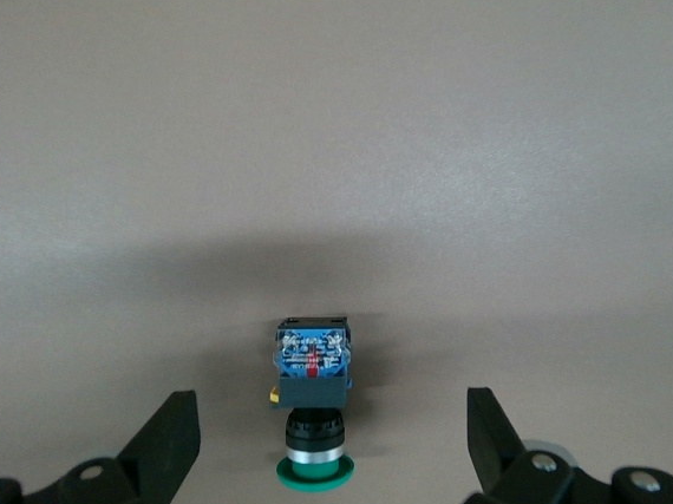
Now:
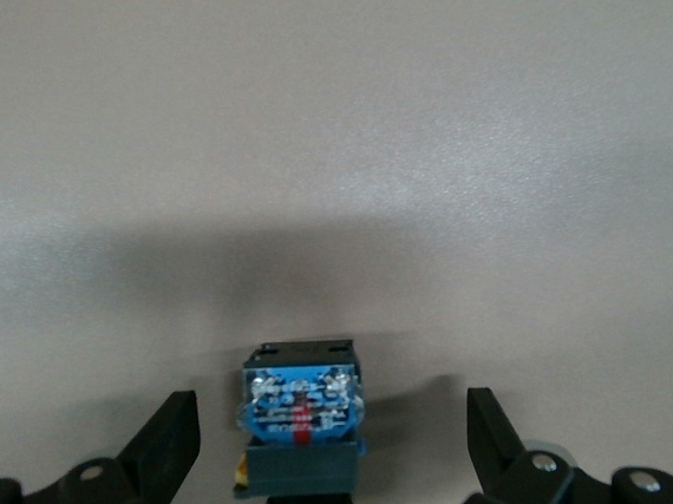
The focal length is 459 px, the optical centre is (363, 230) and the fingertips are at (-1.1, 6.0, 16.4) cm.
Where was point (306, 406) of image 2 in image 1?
[315, 353]
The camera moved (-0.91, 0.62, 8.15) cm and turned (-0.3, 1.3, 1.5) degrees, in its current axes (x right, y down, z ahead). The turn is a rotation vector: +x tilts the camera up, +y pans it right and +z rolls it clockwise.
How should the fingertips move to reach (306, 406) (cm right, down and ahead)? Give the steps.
In image 1: (315, 353)
Lens distortion: small
With the camera's turn undone = (315, 353) rotated by (0.3, -1.3, -1.5) degrees = (308, 352)
Disparity in y = 352 - 406 = -54 px
Pixels from centre = 352 - 230 = 122 px
Depth = (focal length × move down - pixels from centre × move ahead) / disparity = (459 × 0.62 - 122 × 8.15) / (-54) = (284.58 - 994.3) / (-54) = -709.72 / (-54) = 13.1 cm
Right of the camera = (x - centre x) × depth / focal length = (306 - 363) × 13.1 / 459 = -1.6 cm
Down from the camera = (y - centre y) × depth / focal length = (406 - 230) × 13.1 / 459 = 5.0 cm
From the fingertips = (right, down, depth) - fingertips = (-1.6, 5.0, 13.1) - (-1.1, 6.0, 16.4) = (-0.5, -1.0, -3.3) cm
Would closing now pinch that exact spot? maybe
